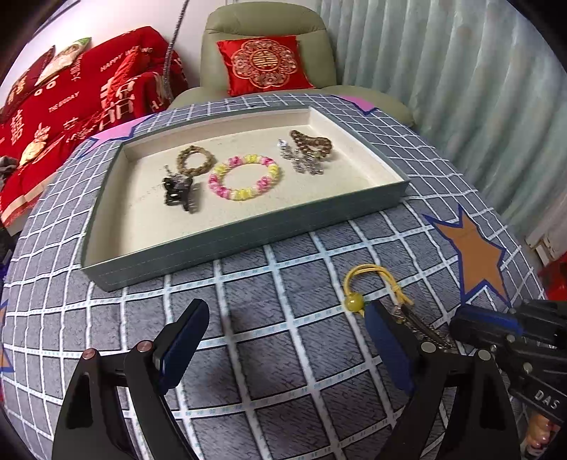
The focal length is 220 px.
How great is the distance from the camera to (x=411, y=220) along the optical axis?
0.20 m

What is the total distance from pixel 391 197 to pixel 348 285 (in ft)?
0.33

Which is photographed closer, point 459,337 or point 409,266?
point 459,337

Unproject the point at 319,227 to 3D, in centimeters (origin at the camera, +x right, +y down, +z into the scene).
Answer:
(2.7, -1.2, 17.7)

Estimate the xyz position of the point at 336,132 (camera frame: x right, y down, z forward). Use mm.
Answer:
(68, -149, 263)

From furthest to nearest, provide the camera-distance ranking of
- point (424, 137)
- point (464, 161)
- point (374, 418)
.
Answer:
point (424, 137), point (464, 161), point (374, 418)

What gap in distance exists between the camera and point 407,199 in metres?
0.22

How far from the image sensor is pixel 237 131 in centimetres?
28.0

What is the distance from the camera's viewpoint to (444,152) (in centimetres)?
63.6

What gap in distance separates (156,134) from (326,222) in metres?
0.25

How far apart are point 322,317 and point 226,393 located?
0.08 metres

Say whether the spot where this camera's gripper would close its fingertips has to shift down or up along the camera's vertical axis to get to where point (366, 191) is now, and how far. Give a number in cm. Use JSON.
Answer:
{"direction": "up", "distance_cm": 7.6}

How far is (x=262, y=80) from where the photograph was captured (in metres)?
0.78

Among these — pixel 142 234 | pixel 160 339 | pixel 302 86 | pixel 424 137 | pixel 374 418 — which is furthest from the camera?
pixel 302 86

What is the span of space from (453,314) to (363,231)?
0.11 meters

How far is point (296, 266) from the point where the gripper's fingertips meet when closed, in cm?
3.0

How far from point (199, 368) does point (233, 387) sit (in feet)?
0.08

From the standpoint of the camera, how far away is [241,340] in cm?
12.1

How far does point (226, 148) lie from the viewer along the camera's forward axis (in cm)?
24.8

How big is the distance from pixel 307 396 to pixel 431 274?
0.461 feet

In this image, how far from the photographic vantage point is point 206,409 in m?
0.09

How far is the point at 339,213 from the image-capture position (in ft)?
0.57

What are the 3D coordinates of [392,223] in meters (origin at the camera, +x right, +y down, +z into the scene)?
(0.101, -0.019, 0.192)

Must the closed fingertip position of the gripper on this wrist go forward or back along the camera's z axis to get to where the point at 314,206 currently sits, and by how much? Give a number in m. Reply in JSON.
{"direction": "forward", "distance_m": 0.022}

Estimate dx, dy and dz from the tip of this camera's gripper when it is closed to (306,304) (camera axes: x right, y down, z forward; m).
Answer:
(0.013, 0.006, 0.009)

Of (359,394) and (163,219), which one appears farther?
(163,219)

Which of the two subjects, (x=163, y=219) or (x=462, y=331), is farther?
(x=163, y=219)
